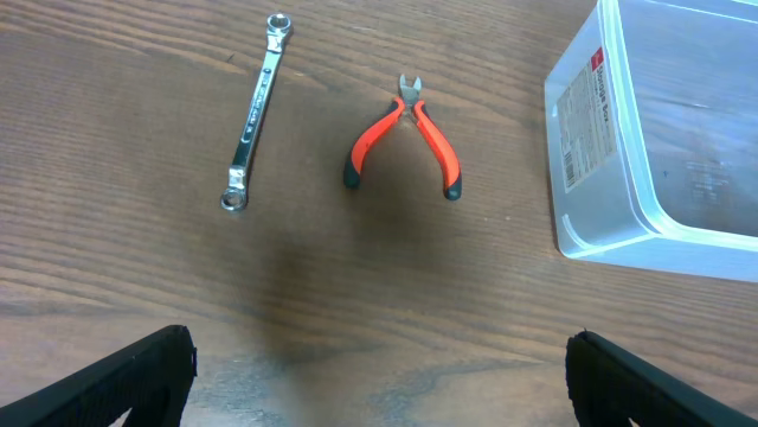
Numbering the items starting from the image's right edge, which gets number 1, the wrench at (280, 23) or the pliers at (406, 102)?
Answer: The pliers.
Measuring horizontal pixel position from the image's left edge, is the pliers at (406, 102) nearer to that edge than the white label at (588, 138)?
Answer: Yes.
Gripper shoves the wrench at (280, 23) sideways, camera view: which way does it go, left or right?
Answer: Left.
